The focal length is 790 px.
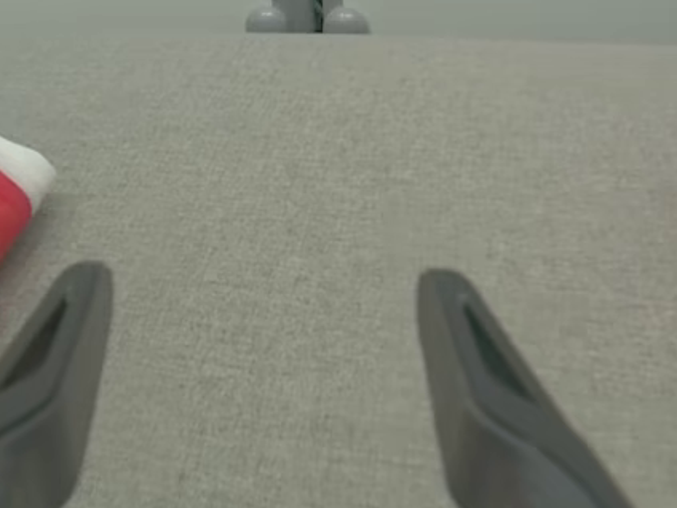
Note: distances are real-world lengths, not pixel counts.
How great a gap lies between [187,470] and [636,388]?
0.388 feet

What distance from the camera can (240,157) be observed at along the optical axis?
302 millimetres

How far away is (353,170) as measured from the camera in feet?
0.954

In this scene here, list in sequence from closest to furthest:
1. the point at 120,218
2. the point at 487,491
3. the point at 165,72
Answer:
the point at 487,491 → the point at 120,218 → the point at 165,72

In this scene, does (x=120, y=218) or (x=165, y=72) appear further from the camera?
(x=165, y=72)

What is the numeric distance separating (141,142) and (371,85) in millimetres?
104

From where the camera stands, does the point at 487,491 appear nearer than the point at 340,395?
Yes

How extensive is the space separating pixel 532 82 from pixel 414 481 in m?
0.207

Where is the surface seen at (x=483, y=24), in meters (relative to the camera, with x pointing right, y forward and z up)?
(0.117, 0.658, 0.190)

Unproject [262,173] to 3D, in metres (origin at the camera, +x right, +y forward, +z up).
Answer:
(-0.029, 0.292, 0.030)

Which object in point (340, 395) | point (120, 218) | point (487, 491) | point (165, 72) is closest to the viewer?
point (487, 491)

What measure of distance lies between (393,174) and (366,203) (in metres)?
0.019

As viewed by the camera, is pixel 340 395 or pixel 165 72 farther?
pixel 165 72

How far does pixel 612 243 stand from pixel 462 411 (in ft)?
0.596

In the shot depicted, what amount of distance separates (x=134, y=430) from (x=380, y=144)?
0.148 m

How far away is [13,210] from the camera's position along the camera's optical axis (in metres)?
0.247

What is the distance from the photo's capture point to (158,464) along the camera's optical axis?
0.658 feet

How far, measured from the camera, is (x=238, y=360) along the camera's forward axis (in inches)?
8.80

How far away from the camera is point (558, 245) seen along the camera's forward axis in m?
0.253

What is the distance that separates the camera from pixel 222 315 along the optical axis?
0.236 metres

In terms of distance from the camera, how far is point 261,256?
256 mm

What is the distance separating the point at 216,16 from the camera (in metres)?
0.694

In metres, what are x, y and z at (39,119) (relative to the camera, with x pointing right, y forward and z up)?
(-0.131, 0.333, 0.059)
